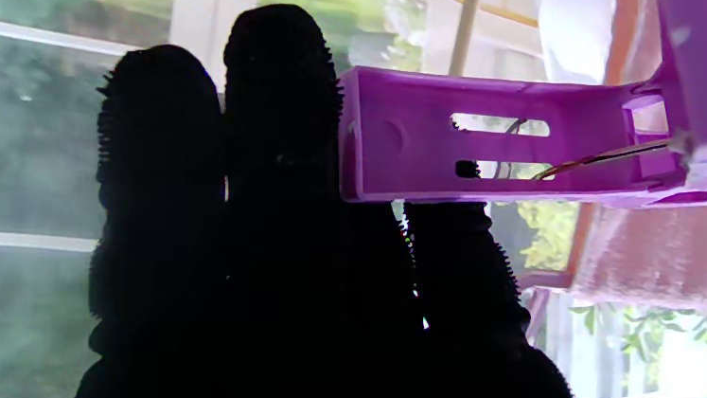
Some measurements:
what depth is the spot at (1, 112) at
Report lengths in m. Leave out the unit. 0.556
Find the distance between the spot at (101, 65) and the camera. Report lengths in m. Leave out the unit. 0.572
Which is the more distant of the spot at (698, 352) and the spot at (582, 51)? spot at (698, 352)
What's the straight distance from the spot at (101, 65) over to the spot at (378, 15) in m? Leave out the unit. 0.316
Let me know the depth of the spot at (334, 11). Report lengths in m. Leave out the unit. 0.621
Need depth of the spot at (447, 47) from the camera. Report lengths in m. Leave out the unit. 0.663
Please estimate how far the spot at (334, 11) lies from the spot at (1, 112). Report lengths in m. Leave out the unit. 0.364
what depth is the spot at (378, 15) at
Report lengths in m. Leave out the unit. 0.635
